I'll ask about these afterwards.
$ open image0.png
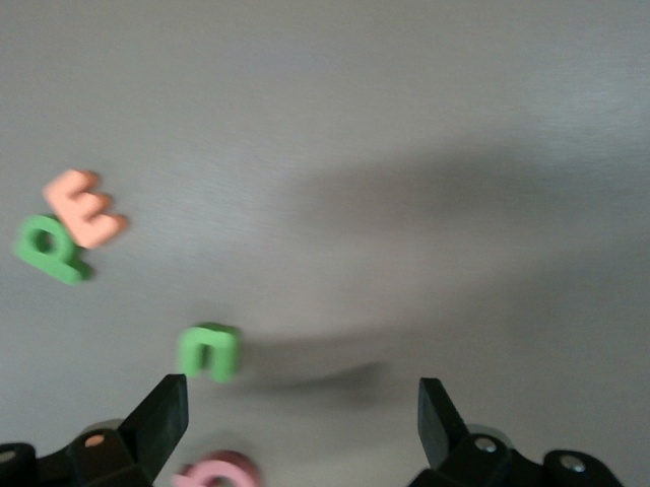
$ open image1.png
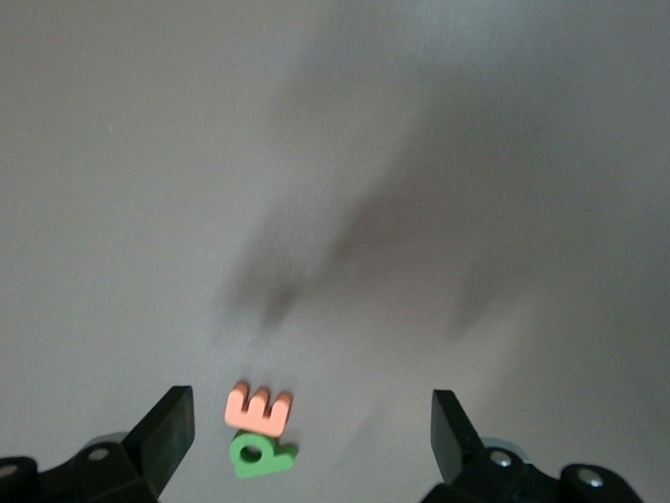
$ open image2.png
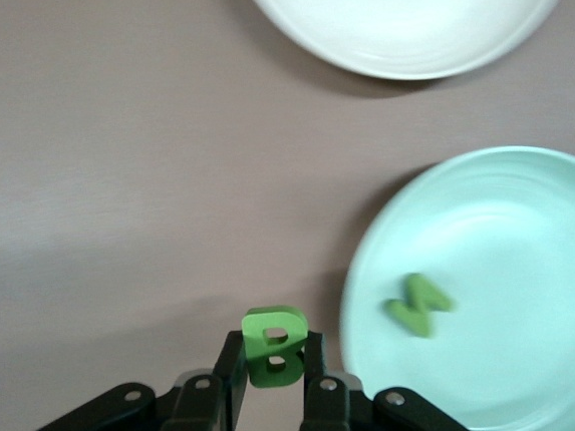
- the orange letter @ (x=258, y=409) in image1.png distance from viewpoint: 21.0 centimetres
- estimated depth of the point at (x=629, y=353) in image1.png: 20.0 centimetres
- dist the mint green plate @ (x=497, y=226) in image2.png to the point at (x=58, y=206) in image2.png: 26.2 centimetres
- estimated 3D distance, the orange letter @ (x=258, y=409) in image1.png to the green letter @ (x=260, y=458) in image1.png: 3.0 centimetres
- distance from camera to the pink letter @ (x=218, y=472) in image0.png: 18.1 centimetres
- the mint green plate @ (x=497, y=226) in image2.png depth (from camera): 23.7 centimetres
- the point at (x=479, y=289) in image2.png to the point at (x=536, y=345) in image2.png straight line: 5.3 centimetres
